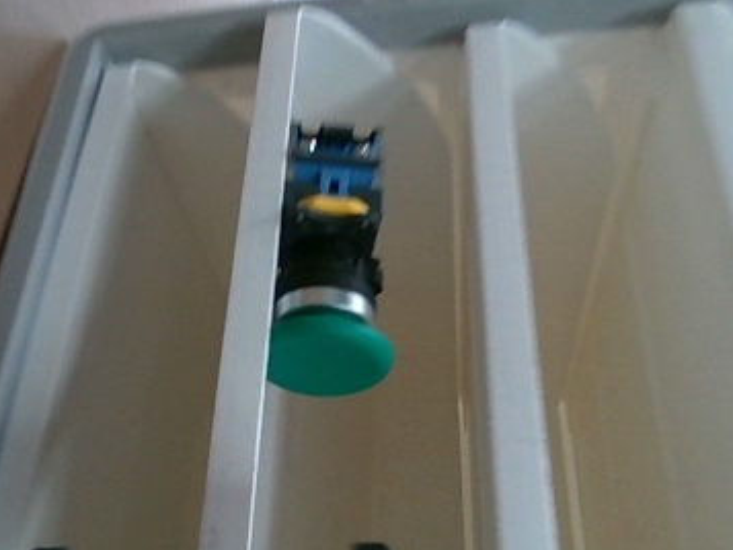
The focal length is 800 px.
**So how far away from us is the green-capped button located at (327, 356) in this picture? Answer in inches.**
The depth is 8.0 inches.

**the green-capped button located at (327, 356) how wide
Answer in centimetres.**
3.2 centimetres

